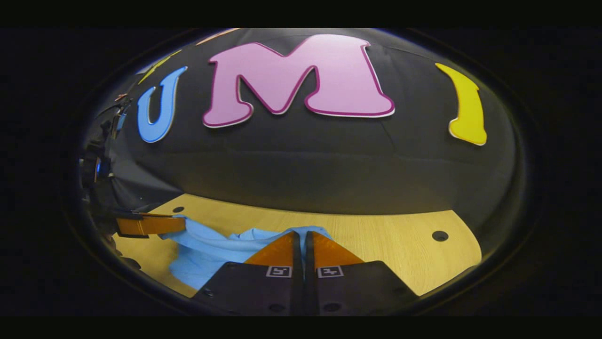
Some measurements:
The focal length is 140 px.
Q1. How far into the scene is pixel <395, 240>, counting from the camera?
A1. roughly 0.265 metres

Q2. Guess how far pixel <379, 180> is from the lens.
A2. roughly 0.289 metres

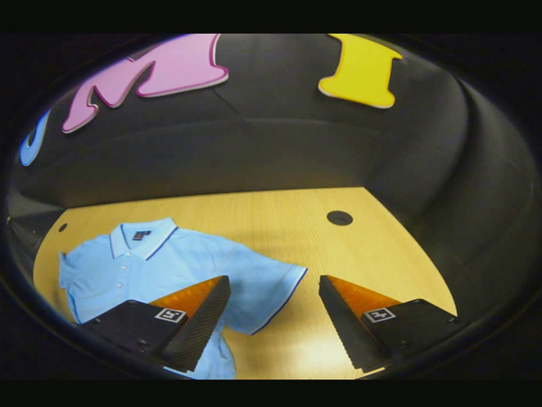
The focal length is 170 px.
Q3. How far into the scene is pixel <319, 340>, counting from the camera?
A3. roughly 0.135 metres

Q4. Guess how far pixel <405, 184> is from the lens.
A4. roughly 0.396 metres

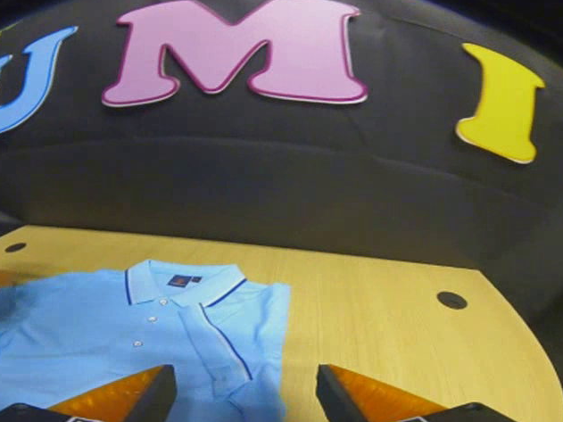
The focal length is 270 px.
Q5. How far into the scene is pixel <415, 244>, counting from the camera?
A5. roughly 0.467 metres

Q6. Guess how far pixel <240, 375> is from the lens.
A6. roughly 0.203 metres

